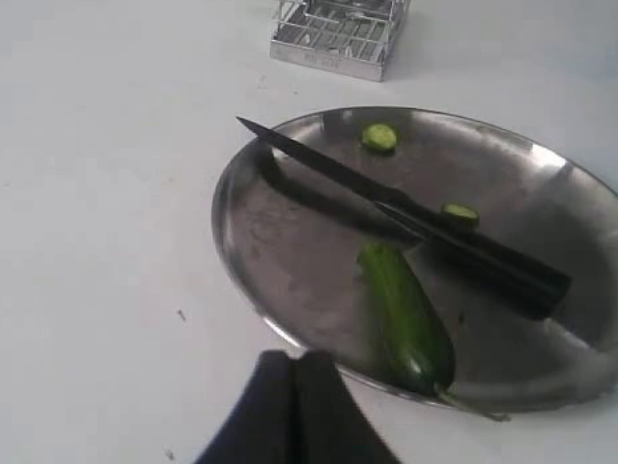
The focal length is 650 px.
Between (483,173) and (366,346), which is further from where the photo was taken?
(483,173)

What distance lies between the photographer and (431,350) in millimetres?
288

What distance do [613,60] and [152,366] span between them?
0.58 meters

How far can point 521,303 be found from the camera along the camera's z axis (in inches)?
13.82

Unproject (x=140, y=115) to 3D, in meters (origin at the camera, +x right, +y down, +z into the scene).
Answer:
(-0.126, -0.087, 0.482)

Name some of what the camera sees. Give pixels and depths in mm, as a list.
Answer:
- dark green vegetable (404, 313): 305 mm
- black knife (395, 212): 385 mm
- steel plate (608, 254): 385 mm

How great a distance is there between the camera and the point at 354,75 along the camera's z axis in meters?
0.58

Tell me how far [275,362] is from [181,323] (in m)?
0.21

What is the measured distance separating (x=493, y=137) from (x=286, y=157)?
0.504 ft

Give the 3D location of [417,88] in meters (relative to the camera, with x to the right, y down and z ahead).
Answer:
(0.094, -0.124, 0.567)

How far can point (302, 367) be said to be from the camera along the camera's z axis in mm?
109

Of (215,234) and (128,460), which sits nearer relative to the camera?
(128,460)

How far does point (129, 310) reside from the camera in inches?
12.62

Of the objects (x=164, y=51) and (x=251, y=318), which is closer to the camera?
(x=251, y=318)

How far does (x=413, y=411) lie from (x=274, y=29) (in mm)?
465

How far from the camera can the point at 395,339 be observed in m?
0.30

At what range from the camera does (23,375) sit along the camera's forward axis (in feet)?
0.93

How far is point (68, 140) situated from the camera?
0.44 metres
